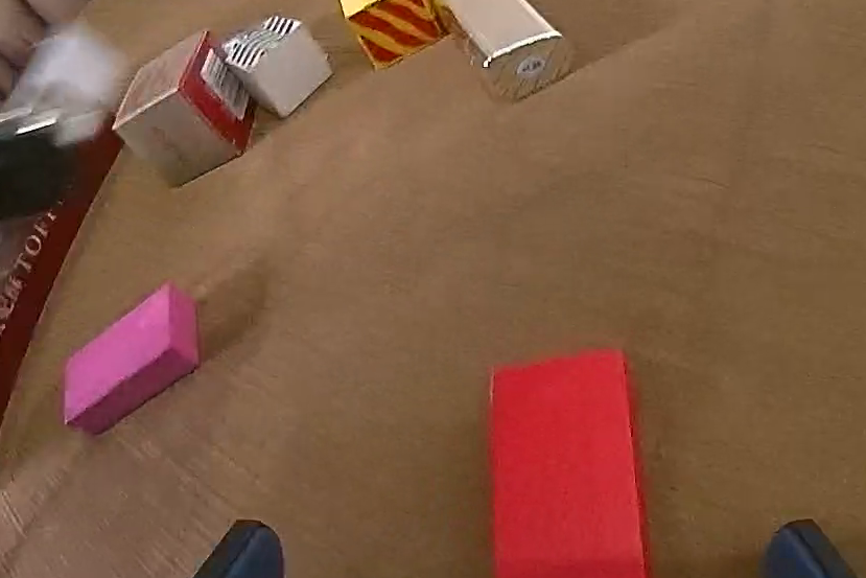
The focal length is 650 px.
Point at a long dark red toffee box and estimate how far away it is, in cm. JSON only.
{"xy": [571, 575], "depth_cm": 12.2}
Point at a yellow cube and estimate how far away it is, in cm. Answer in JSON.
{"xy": [385, 8], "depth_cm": 22.5}
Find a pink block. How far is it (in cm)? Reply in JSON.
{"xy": [148, 348], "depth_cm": 19.2}
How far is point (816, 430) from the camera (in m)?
0.131
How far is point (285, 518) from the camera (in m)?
0.162
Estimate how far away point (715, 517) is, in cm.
13.0
